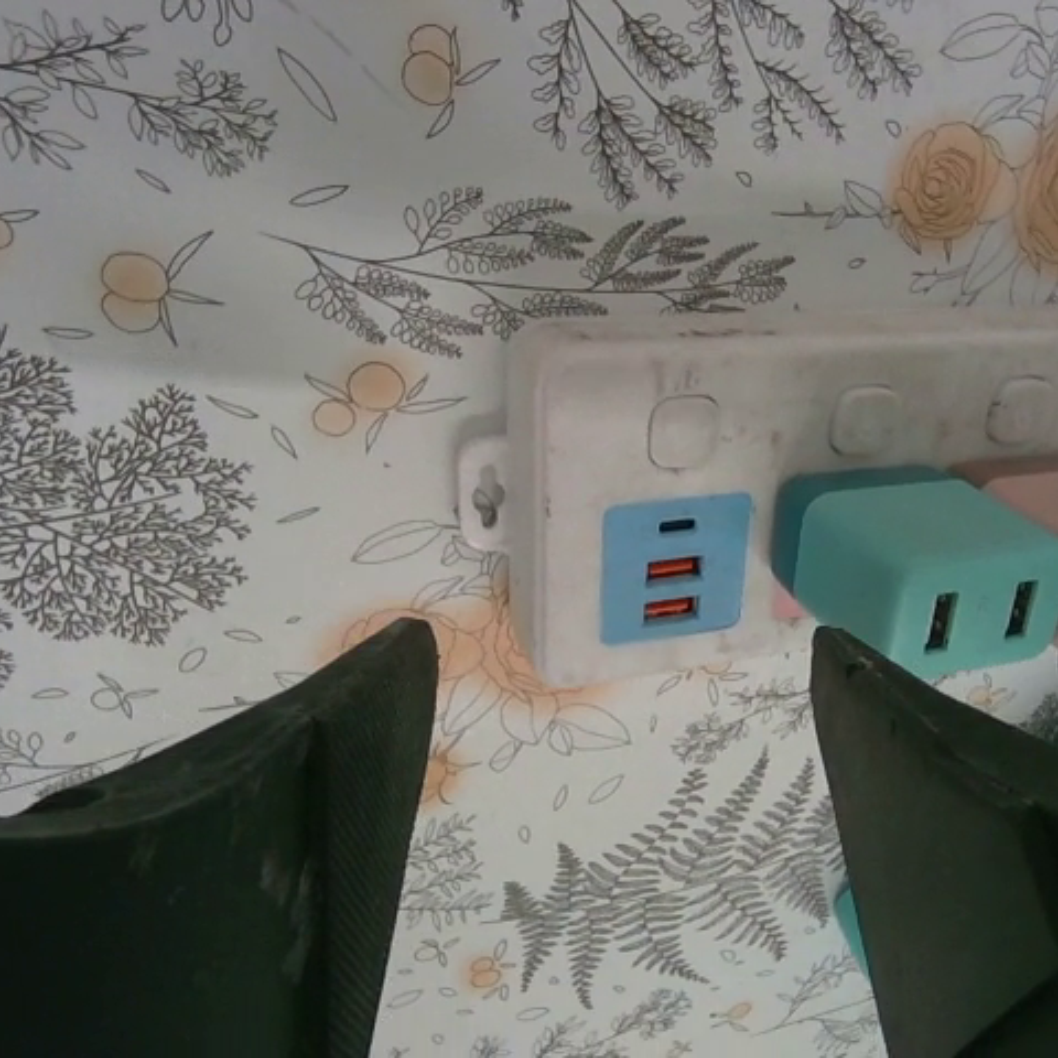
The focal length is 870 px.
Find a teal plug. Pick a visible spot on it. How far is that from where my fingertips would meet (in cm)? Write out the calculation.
Where the fingertips would meet: at (620, 639), depth ≈ 14.9 cm
Teal plug: at (902, 556), depth ≈ 15.2 cm
Forward = object depth − fingertip depth = 15.2 − 14.9 = 0.3 cm
Right of the fingertips ≈ 5.0 cm
Down from the fingertips ≈ -1.4 cm
Distance = √(forward² + right² + down²) = √(0.3² + 5.0² + (-1.4)²) = 5.2 cm
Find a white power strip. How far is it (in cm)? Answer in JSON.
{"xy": [697, 406], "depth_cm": 17.3}
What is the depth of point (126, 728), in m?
0.20
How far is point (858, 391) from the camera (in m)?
0.18
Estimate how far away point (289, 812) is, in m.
0.09
